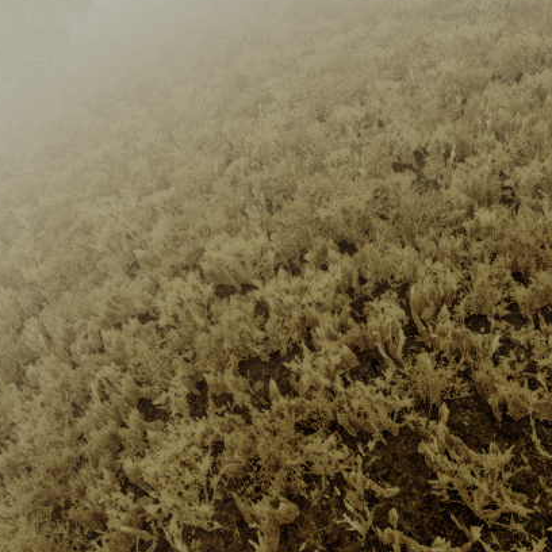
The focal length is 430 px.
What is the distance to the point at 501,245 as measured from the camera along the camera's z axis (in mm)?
4160

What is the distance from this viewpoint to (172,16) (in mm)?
22055

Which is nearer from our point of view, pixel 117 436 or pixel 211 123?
pixel 117 436

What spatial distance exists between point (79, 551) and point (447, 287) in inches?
141

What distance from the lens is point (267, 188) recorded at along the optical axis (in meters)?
6.39

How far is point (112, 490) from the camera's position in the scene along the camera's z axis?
368 centimetres

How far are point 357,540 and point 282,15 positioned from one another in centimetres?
1358

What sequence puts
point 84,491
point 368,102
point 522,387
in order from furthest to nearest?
point 368,102 > point 84,491 > point 522,387

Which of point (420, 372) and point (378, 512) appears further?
point (420, 372)

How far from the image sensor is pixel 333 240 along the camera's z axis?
5091 mm

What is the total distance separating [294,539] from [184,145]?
672cm

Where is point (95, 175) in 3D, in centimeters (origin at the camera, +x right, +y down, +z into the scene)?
(-336, -188, 749)

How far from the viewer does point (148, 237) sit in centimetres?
603

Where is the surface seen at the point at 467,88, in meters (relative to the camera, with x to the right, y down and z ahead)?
(2.80, -2.81, 6.53)

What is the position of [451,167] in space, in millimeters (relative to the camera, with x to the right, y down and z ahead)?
(2104, -1371, 5494)

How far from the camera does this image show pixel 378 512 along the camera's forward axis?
325 cm

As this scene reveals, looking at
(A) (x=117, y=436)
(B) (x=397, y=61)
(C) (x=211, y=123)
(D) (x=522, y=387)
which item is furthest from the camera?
(C) (x=211, y=123)

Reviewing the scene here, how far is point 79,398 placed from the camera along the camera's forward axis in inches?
181

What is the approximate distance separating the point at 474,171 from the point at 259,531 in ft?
12.8

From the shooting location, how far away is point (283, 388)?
4.08m

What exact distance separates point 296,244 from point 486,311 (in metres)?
2.12

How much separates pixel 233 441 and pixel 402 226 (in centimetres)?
270

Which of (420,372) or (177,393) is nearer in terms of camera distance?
(420,372)
